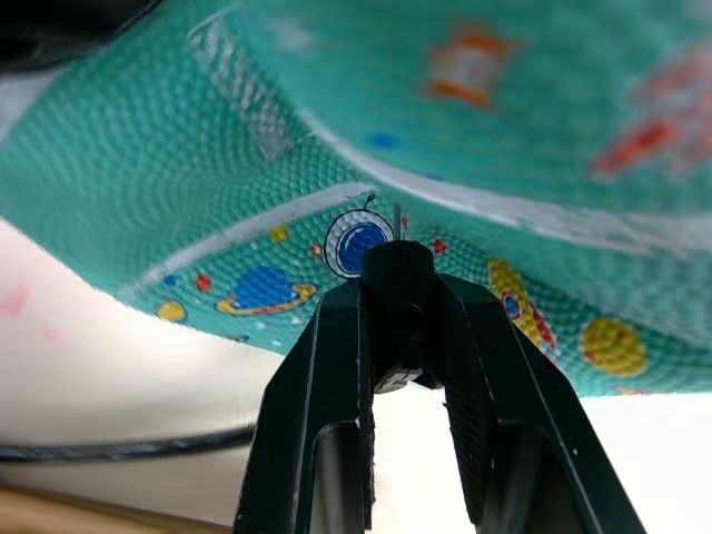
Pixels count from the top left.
Prompt: How far off is the point at (354,367) from whoever took this picture?
[a] 10.4 cm
[b] 4.4 cm
[c] 6.8 cm
Response: [c]

Prompt: Which would the camera see as farther away: the point at (689,79) or the point at (236,266)?
[a] the point at (236,266)
[b] the point at (689,79)
Response: [a]

Prompt: Estimate the distance from the camera to the point at (188,292).
[a] 8.0 cm
[b] 11.5 cm
Response: [b]

Prompt: What's the depth of the point at (272,418) in this frame?
[a] 9.3 cm
[b] 6.3 cm
[c] 4.2 cm
[d] 13.7 cm
Response: [b]

Prompt: From where this photo was taken, how far away is the point at (593,85)?
[a] 6.8 cm
[b] 12.8 cm
Response: [a]

Prompt: Quick one: depth of the point at (577,298)?
[a] 4.3 cm
[b] 2.0 cm
[c] 19.9 cm
[d] 9.3 cm
Response: [d]

Prompt: Give an estimate of the distance between the point at (272,418) and the point at (188,292).
[a] 2.9 cm
[b] 4.3 cm
[c] 9.3 cm
[d] 6.3 cm
Response: [d]

Prompt: I need the actual distance from the point at (593,85) to the point at (236,266), not the on-screen one.
[a] 19.0 cm
[b] 90.3 cm
[c] 8.7 cm
[d] 41.4 cm
Response: [c]

